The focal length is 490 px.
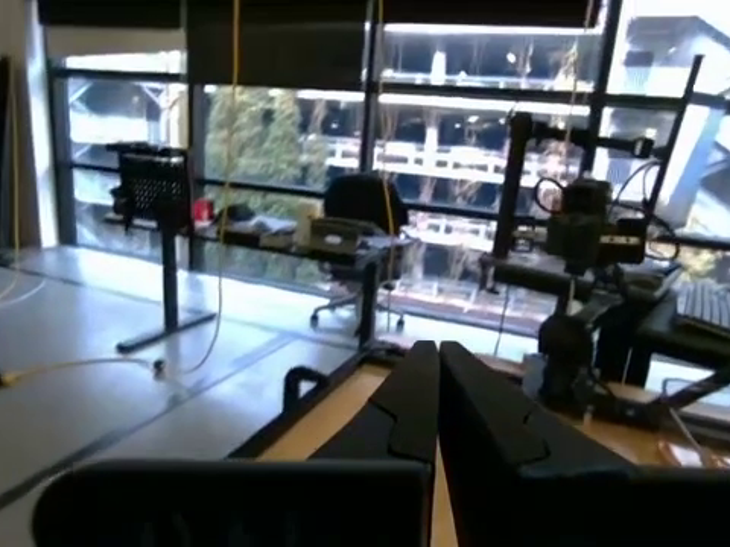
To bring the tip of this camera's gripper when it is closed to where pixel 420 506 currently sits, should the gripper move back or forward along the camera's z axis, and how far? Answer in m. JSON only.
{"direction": "back", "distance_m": 0.073}

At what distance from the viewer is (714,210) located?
3.012m

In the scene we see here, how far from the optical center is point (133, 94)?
4631 millimetres

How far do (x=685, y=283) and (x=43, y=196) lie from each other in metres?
5.312

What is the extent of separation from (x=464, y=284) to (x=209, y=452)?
2.176m

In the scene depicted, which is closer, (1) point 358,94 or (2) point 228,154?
(1) point 358,94

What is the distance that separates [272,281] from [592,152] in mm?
3291

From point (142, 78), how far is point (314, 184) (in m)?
1.966

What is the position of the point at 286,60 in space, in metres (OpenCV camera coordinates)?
(-0.610, -1.680, 3.919)

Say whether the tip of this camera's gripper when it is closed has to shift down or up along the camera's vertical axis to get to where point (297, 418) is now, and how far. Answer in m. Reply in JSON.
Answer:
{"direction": "down", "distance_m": 0.199}

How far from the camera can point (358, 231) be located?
2.402m

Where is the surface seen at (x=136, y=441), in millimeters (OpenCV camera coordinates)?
(-976, 720, 2148)

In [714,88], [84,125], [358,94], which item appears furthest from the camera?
[84,125]

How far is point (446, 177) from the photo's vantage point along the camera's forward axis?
3.588 m

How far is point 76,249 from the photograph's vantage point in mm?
5138

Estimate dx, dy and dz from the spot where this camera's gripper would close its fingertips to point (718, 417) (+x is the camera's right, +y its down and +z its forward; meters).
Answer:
(0.562, 0.215, 0.655)

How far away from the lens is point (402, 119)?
11.979ft

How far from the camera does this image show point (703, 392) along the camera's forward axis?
73.6 centimetres

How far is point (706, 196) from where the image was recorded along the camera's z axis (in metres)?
3.015

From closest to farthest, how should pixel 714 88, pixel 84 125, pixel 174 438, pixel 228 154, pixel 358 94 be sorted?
1. pixel 174 438
2. pixel 714 88
3. pixel 358 94
4. pixel 228 154
5. pixel 84 125

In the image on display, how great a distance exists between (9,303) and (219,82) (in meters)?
2.322

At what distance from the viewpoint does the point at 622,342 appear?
3.788ft

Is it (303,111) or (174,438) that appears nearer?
(174,438)

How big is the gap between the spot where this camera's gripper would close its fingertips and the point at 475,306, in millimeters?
3622

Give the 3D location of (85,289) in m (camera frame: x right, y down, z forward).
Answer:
(-2.224, 0.129, 4.049)

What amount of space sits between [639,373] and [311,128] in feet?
10.914

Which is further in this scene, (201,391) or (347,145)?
(347,145)
